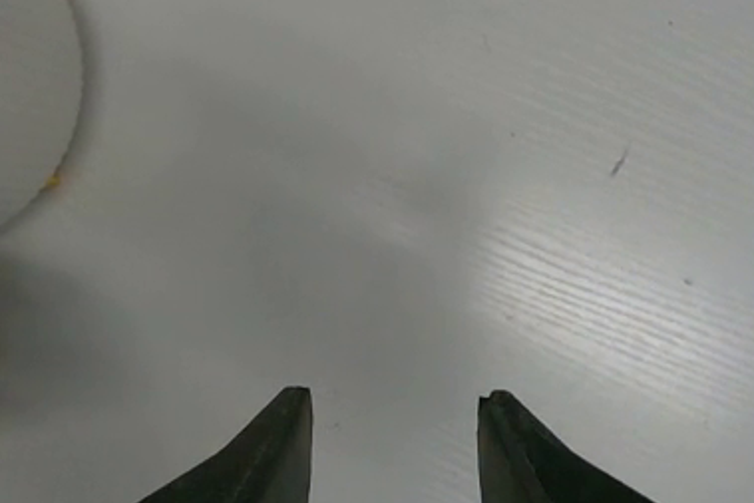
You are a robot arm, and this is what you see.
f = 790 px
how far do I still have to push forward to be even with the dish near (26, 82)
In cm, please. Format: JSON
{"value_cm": 14.7}
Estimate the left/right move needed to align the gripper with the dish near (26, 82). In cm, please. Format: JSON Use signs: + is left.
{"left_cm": 12.6}
